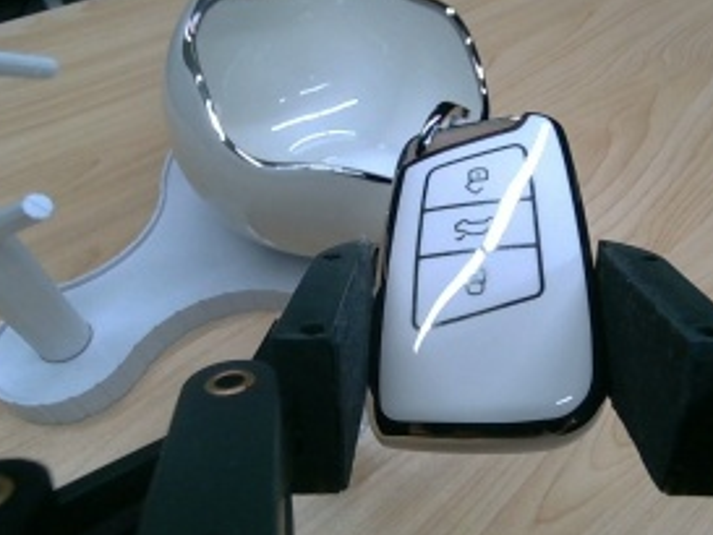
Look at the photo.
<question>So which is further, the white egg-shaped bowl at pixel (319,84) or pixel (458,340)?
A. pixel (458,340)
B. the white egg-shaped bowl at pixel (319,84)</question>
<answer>B</answer>
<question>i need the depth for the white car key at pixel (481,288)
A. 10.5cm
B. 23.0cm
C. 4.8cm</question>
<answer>A</answer>
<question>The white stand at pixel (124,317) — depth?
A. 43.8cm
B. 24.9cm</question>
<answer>B</answer>
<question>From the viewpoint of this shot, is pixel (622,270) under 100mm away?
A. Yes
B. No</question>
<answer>A</answer>
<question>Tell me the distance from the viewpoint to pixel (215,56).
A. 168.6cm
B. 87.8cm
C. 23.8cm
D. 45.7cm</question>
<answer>C</answer>
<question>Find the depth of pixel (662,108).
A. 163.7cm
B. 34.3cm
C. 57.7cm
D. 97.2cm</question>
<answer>B</answer>
